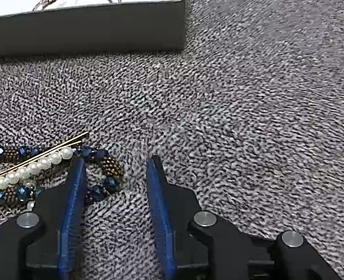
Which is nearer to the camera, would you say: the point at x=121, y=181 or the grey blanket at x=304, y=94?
The point at x=121, y=181

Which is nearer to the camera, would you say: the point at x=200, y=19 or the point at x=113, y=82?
The point at x=113, y=82

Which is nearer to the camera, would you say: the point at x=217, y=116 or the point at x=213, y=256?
The point at x=213, y=256

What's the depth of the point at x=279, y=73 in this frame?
Roughly 16.0cm

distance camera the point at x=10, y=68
Roughly 16.3cm

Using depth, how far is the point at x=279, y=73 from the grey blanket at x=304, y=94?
Roughly 2.0cm

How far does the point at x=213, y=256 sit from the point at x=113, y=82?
Roughly 11.4cm

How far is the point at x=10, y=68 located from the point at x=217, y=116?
Roughly 13.4cm

